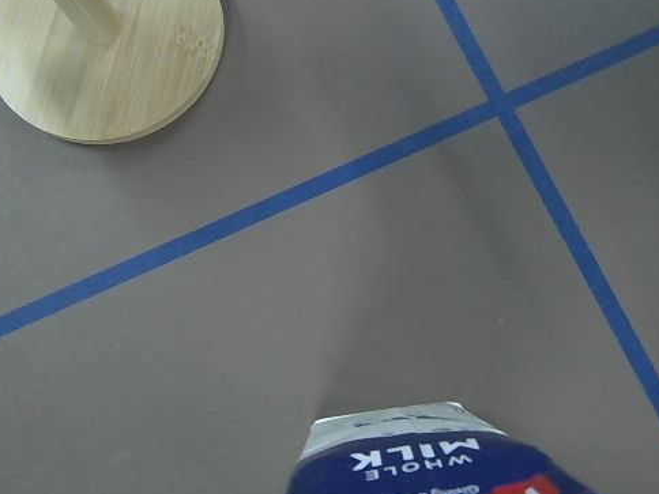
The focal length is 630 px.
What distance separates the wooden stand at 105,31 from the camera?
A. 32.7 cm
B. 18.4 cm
A.
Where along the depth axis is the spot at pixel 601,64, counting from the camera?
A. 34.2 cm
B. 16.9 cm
A.
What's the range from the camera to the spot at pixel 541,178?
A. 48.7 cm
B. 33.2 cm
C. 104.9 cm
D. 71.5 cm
B.
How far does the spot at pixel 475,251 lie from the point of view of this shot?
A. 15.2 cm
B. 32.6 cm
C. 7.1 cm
B.
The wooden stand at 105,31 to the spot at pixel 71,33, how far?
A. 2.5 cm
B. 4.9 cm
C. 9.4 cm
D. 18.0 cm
A.
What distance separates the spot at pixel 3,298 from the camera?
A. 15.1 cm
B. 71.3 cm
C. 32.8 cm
C.
